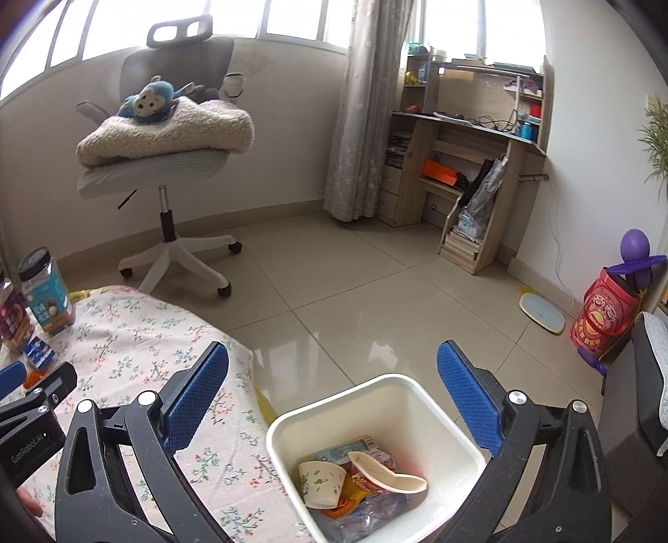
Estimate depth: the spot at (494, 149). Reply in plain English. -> The spot at (494, 149) appears at a camera distance of 111.6 cm.
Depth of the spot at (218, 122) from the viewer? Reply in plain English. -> The estimated depth of the spot at (218, 122) from the camera is 52.0 cm.
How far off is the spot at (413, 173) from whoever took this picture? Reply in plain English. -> The estimated depth of the spot at (413, 173) from the camera is 143.6 cm.
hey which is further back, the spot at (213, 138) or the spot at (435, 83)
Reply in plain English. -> In terms of distance to the camera, between the spot at (213, 138) and the spot at (435, 83) the larger belongs to the spot at (435, 83).
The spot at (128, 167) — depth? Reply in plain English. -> The spot at (128, 167) is at a depth of 45.9 cm.
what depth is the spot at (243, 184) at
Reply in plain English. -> Seen from the camera, the spot at (243, 184) lies at a depth of 128.2 cm.
